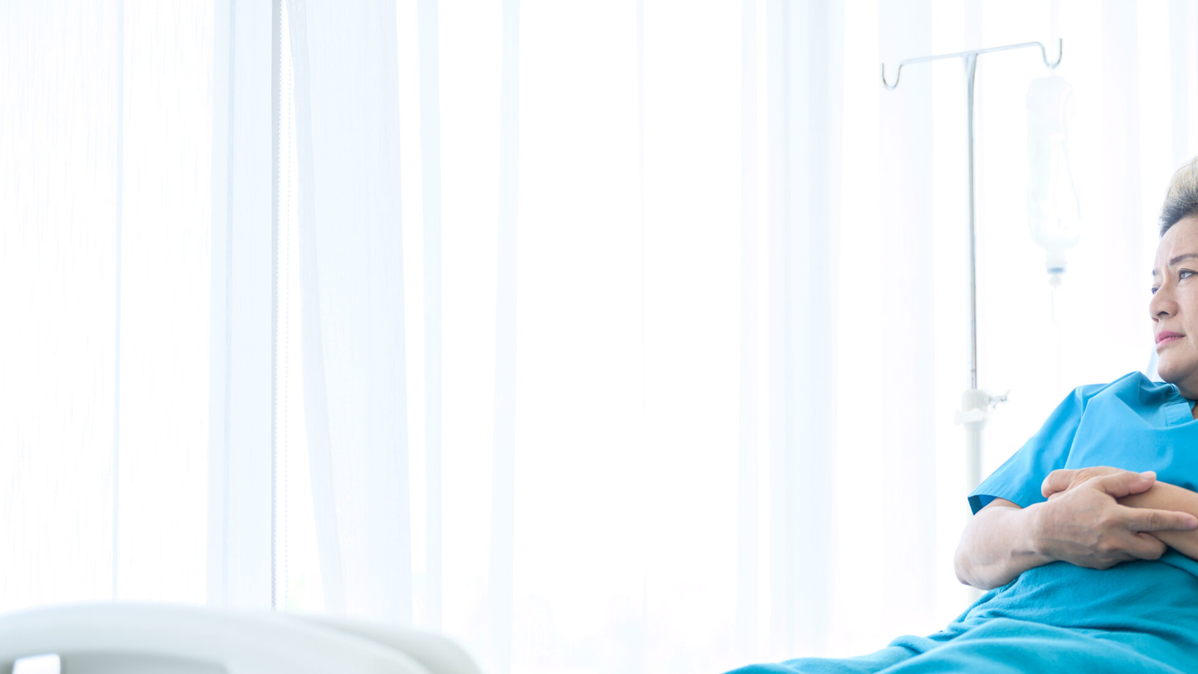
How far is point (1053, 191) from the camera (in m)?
2.268
